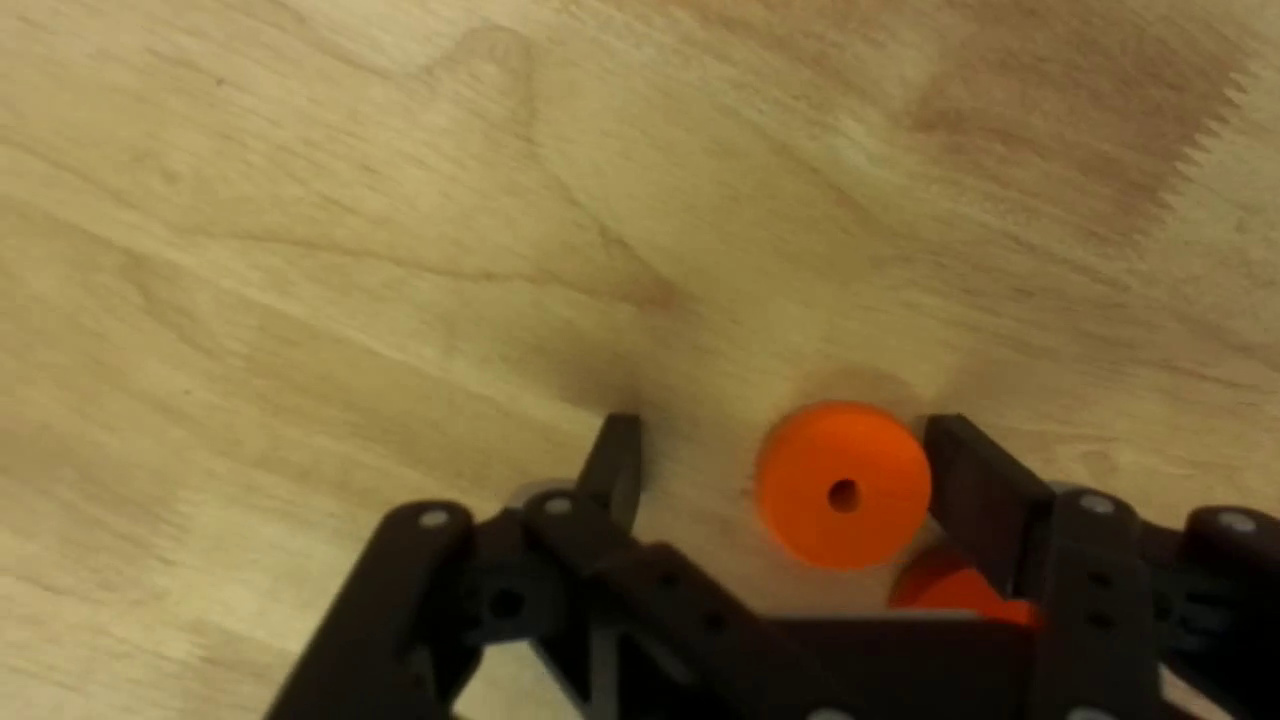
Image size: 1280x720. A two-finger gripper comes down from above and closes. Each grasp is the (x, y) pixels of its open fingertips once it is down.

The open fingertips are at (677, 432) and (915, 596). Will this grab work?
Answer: No

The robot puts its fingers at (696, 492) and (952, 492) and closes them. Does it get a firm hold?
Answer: Yes

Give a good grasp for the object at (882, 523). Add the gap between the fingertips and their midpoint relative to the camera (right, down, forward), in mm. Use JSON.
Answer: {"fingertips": [[718, 544], [950, 400]], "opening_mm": 60, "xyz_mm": [42, 24, 161]}

